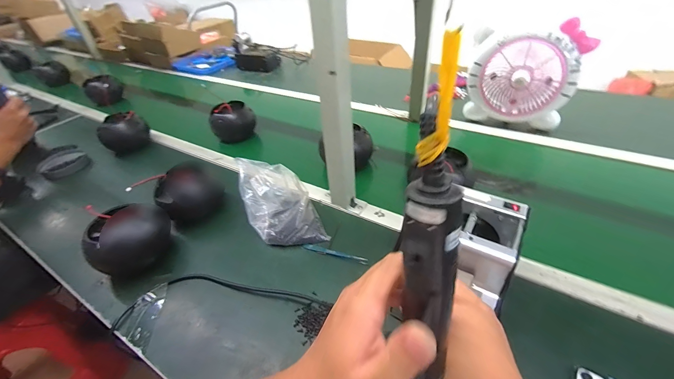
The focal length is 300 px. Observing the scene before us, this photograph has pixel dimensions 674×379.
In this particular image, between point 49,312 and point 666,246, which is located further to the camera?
point 49,312

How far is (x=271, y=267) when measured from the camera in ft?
1.864

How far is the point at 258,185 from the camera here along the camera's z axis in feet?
2.078

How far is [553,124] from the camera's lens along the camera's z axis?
0.827m

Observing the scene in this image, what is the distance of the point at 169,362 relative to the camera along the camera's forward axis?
0.443 m

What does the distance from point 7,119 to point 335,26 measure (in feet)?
3.221

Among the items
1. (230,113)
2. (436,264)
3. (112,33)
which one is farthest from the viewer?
(112,33)

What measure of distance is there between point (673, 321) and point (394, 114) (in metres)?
0.756

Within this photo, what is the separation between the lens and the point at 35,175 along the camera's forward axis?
87.5cm

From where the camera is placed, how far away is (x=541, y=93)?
0.851m

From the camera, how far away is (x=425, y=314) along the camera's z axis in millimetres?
202

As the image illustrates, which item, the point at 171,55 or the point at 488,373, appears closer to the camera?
the point at 488,373

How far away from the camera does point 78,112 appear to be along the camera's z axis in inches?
52.13

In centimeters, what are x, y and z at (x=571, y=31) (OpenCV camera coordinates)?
(55.5, -37.3, 72.1)

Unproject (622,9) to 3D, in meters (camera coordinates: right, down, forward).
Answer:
(1.669, -1.051, 1.780)

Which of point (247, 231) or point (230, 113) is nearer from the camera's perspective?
point (247, 231)

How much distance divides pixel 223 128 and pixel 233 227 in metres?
0.386

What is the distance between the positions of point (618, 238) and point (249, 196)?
0.860m

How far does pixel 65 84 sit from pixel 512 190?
215.8 cm

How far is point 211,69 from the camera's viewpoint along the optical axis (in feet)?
5.141

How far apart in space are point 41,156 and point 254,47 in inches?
36.51

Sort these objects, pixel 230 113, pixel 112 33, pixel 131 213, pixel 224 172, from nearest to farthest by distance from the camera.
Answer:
pixel 131 213, pixel 224 172, pixel 230 113, pixel 112 33

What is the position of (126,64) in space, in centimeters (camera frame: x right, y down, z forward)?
(-123.6, -73.5, 179.4)
